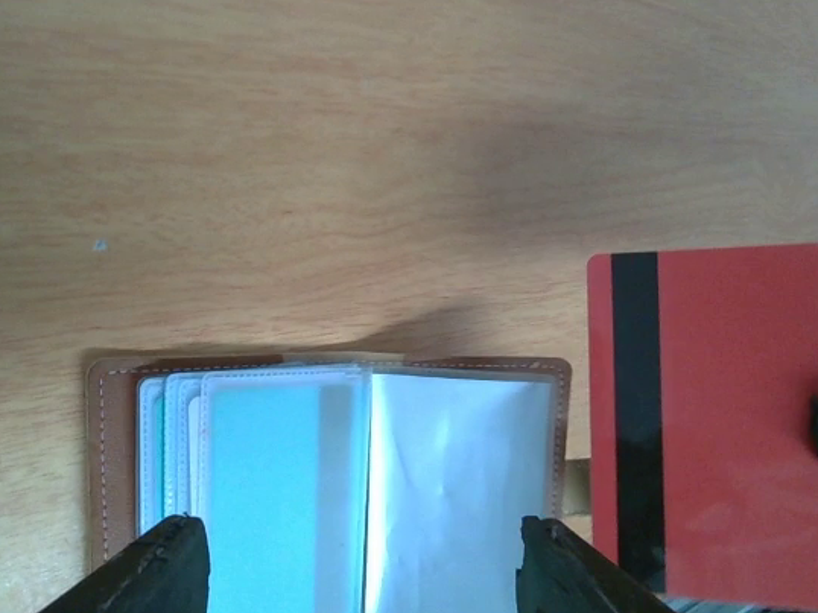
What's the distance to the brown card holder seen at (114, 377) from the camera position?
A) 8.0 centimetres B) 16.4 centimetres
B
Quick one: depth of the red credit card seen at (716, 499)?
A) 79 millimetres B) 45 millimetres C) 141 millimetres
C
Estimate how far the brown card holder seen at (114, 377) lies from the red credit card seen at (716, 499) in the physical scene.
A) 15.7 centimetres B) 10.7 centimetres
A
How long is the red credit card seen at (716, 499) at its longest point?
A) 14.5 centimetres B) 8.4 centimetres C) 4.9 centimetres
B
